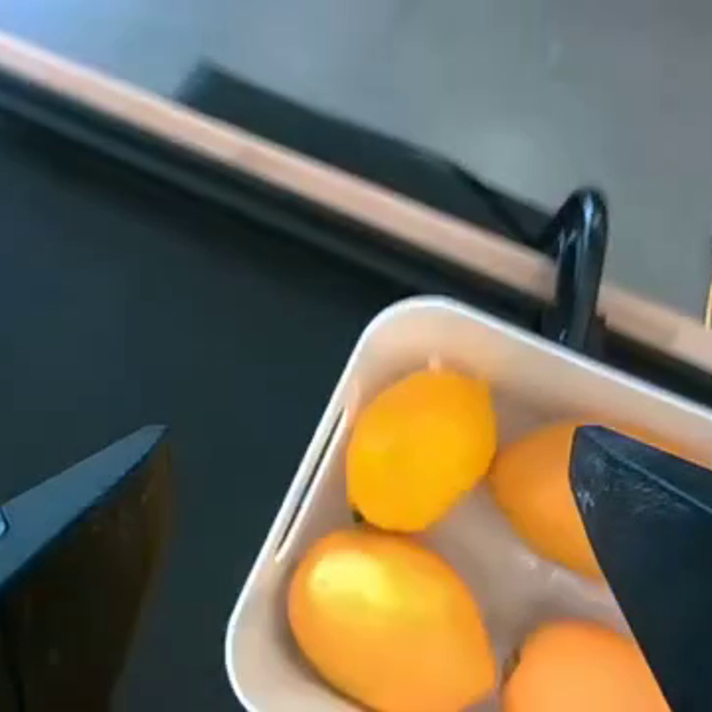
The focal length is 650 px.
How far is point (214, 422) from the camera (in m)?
0.294
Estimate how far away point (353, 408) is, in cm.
23.0
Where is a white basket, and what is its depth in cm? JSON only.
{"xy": [552, 384], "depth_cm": 22.9}
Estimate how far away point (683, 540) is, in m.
0.079
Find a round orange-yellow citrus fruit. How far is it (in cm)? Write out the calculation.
Position in the image: (390, 631)
Edge pixels: (289, 621), (481, 621)
Size in pixels = 481 - 289 = 192 px
Physical size ≈ 6.5 cm
Distance = focal length · physical size / size in pixels = 650 · 6.5 / 192 = 22.0 cm
